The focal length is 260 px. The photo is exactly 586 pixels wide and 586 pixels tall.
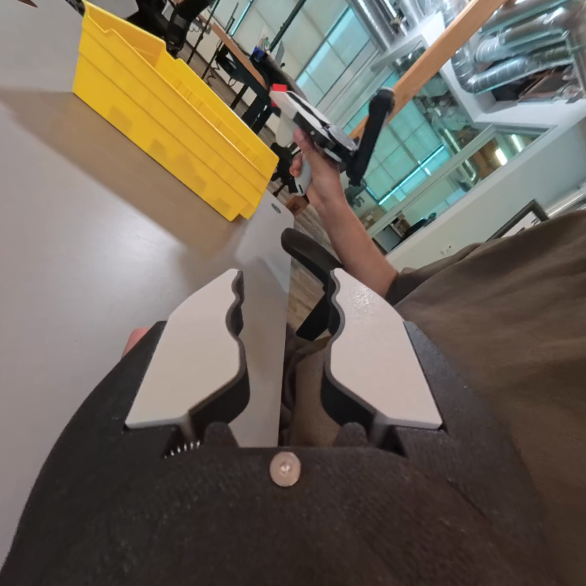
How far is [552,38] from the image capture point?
2.133 meters

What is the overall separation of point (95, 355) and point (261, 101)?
179.5 cm

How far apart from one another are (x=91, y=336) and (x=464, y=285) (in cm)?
38.7

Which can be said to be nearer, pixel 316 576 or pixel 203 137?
pixel 316 576

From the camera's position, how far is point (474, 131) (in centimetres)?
400.7

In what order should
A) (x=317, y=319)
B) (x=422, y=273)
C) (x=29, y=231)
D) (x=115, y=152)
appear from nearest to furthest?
(x=29, y=231) → (x=115, y=152) → (x=422, y=273) → (x=317, y=319)

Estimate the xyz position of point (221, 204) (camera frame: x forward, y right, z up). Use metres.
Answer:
(0.427, -0.118, 0.146)

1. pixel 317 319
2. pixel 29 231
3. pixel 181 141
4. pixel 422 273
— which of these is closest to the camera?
pixel 29 231

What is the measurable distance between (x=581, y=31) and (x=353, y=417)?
3.190m

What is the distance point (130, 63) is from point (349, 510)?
473mm

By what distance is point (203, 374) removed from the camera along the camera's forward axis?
0.073m

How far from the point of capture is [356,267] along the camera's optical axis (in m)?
0.468

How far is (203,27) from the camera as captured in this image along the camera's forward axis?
342.1 cm

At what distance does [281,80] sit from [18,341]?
5.780 feet

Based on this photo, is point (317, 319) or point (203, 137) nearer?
point (203, 137)

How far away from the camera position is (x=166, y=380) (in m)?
0.071

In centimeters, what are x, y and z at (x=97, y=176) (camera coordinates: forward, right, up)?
(28.7, -21.7, 13.0)

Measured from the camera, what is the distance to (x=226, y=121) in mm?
523

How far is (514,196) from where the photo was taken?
105.62 inches

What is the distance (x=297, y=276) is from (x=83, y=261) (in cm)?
211.3

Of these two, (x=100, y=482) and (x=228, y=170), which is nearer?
(x=100, y=482)

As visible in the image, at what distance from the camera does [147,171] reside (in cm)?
36.2

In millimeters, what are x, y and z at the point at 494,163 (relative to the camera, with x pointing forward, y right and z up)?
(3729, 2884, 1854)
